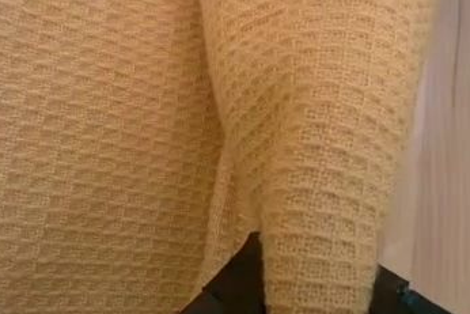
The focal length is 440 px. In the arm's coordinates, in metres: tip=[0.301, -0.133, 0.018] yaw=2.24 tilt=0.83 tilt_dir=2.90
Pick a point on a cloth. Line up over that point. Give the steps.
Cloth: pixel (319, 178)
Where the gripper would land: (238, 256)
Offset right in the picture ≈ -0.022 m, after correcting for the viewing angle (in raw pixels, the point is right of the landing spot)
Offset up in the picture ≈ 0.016 m
Picture right, in the arm's axes = (cos(yaw), sin(yaw)) = (cos(2.24), sin(2.24)) = (-0.620, 0.784)
Picture up, in the arm's axes = (-sin(yaw), cos(yaw)) = (-0.784, -0.620)
Move = offset right × picture right + offset up × picture up = -0.022 × (-0.620, 0.784) + 0.016 × (-0.784, -0.620) = (0.001, -0.027) m
Goal = tip + move = (0.301, -0.133) + (0.001, -0.027) = (0.302, -0.160) m
Length of the move = √(0.001² + (-0.027)²) = 0.027 m
Lined up before the move (within 0.02 m)? 0.027 ≥ 0.02, so no
